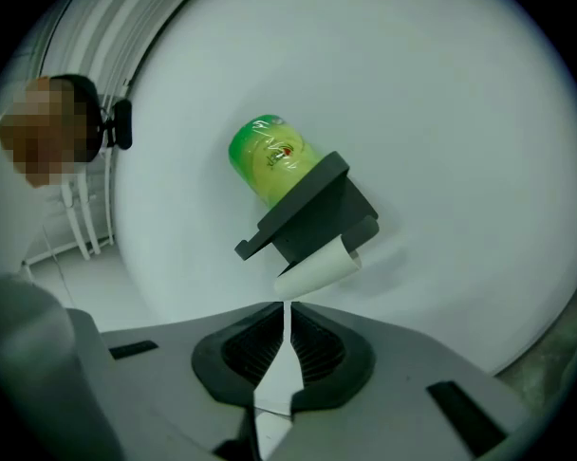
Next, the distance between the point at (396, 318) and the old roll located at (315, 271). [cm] 24.5 cm or so.
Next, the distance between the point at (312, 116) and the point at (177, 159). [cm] 37.2 cm or so.
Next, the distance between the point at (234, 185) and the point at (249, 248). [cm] 16.0 cm or so.
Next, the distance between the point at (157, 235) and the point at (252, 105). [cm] 61.7 cm or so.
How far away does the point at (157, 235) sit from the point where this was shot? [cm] 48.5 cm.
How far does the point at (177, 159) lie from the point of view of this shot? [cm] The depth is 32.3 cm.
